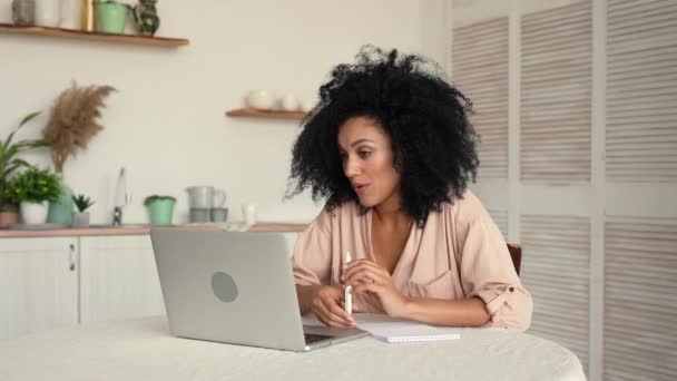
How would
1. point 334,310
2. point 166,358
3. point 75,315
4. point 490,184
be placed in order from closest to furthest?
point 166,358 < point 334,310 < point 75,315 < point 490,184

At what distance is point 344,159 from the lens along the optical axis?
7.30 feet

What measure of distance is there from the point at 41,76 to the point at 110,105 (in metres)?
0.34

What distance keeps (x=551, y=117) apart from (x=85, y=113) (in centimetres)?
220

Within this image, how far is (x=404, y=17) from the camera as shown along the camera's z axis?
4.83 meters

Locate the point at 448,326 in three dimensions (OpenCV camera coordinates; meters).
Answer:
(0.24, 0.30, 1.83)

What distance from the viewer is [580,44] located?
380 cm

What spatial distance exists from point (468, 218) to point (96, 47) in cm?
261

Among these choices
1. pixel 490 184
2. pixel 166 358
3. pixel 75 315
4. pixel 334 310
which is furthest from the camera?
pixel 490 184

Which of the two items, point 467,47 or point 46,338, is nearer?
point 46,338

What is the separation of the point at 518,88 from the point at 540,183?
0.50 metres

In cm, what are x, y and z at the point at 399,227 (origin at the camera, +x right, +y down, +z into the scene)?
(16, 10, 216)

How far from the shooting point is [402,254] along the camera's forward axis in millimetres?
2066

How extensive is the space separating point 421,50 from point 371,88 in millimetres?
2725

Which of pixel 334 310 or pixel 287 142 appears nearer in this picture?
pixel 334 310

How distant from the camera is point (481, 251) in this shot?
1.92m

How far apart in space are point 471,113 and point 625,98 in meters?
1.60

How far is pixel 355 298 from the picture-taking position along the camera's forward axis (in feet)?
6.91

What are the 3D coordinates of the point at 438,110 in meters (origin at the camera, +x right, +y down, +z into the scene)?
(0.26, -0.21, 2.12)

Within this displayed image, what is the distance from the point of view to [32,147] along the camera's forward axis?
12.6 feet

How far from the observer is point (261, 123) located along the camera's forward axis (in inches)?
174

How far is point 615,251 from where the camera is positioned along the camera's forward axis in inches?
142

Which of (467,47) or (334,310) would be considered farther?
(467,47)
